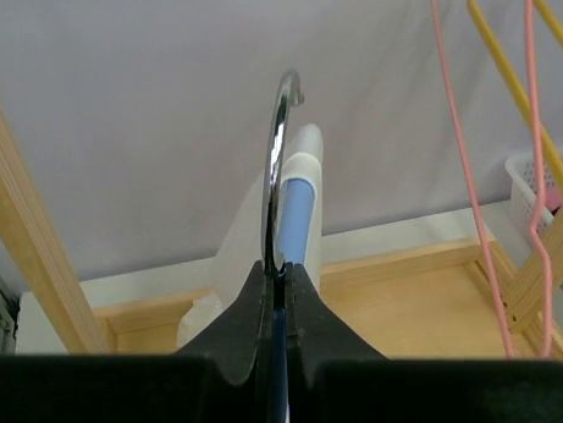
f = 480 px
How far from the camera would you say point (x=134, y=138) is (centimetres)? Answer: 55.0 cm from the camera.
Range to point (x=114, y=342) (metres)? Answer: Estimated at 0.607 m.
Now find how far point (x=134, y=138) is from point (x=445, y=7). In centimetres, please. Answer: They're about 38.5 cm apart.
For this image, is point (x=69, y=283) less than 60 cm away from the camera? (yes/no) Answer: Yes.
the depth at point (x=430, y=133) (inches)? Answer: I'd estimate 26.5 in.
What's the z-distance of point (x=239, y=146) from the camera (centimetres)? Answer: I'd estimate 59.8 cm.
